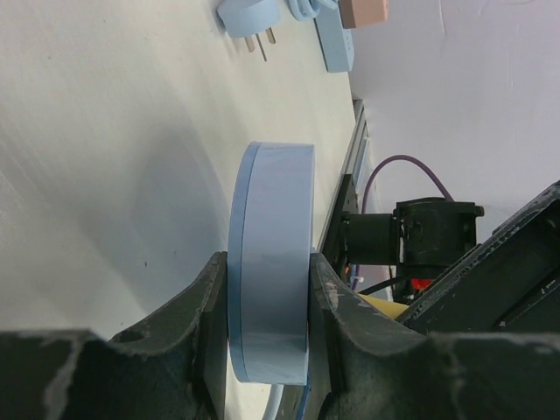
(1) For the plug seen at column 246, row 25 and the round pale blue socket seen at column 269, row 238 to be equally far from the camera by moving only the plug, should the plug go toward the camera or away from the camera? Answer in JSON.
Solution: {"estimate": "toward the camera"}
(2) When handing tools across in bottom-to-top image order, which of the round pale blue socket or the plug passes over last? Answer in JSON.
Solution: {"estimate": "the plug"}
